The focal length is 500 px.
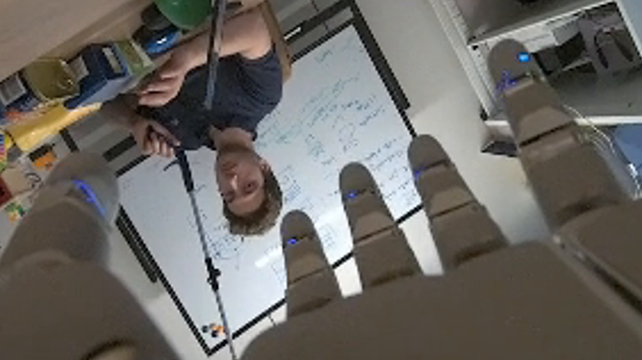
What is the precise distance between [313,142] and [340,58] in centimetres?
33.7

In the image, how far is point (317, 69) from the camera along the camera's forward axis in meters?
2.05

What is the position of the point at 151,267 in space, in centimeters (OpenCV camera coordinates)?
(-68.6, 31.9, 200.6)

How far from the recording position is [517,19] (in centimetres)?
207.1

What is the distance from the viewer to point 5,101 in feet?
2.01

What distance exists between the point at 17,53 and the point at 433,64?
2.16m

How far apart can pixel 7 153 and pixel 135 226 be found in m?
1.25

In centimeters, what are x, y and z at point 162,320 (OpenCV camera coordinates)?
(-73.8, 59.0, 232.8)

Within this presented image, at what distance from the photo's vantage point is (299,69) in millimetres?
2039

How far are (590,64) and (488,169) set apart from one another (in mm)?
674

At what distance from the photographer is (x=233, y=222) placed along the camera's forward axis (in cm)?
156.5

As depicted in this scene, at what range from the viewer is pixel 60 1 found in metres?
0.40

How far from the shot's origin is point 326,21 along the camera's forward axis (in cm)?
202.5

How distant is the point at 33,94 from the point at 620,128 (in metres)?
1.69

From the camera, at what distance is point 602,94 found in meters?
1.76

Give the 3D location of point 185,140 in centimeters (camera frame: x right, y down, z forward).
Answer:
(-43.6, -12.0, 158.3)

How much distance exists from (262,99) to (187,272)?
2.868 ft

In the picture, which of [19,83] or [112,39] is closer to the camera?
[19,83]

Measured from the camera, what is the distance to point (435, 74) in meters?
2.42
